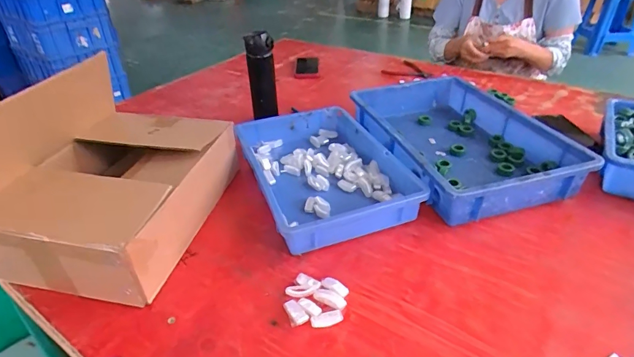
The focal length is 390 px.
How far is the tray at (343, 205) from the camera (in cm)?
73.8
